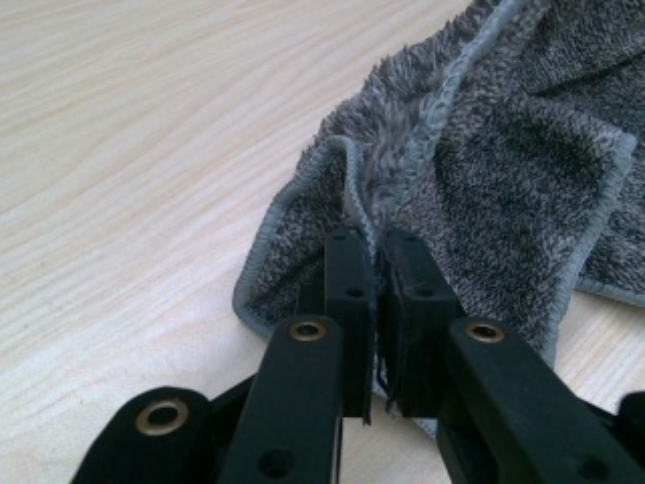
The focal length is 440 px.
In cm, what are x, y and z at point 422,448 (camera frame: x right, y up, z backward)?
(3.4, -6.9, -14.5)

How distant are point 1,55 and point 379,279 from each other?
0.917 ft

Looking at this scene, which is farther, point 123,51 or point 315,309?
point 123,51

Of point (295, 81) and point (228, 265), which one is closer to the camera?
point (228, 265)

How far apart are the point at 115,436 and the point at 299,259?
3.78 inches

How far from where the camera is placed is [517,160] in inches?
6.71

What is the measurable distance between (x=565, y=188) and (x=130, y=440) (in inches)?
6.34

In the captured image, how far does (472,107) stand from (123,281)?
15.5 cm

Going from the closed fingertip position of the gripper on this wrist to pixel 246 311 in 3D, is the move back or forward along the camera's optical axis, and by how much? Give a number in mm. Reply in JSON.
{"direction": "forward", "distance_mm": 50}

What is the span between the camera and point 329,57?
0.261 metres

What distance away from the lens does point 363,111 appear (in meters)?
0.166

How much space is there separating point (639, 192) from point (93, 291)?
234mm

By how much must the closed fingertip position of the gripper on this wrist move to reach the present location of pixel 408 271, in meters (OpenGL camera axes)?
(0.004, 0.001, 0.025)

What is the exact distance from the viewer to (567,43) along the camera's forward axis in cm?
18.4

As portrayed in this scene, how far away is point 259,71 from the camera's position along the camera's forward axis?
0.827 ft

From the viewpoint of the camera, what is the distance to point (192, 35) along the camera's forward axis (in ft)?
0.886

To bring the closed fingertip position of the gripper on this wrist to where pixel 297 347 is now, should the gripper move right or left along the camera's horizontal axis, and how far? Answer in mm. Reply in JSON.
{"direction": "left", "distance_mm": 17}

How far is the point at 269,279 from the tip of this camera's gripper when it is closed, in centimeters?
5.2

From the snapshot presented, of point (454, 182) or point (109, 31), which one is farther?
point (109, 31)

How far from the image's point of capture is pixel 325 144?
5.36 inches

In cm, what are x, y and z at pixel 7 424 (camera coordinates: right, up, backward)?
(-10.6, -6.2, -14.8)

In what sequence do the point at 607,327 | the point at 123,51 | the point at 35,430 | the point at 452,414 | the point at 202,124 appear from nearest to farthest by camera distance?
the point at 452,414 → the point at 35,430 → the point at 607,327 → the point at 202,124 → the point at 123,51

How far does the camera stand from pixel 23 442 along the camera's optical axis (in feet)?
0.476

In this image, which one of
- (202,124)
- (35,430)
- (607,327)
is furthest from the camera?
(202,124)

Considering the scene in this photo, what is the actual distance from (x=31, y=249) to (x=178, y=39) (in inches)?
6.11

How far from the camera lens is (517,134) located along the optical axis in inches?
6.74

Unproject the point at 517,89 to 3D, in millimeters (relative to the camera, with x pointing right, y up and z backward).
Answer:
(80, 62, -176)
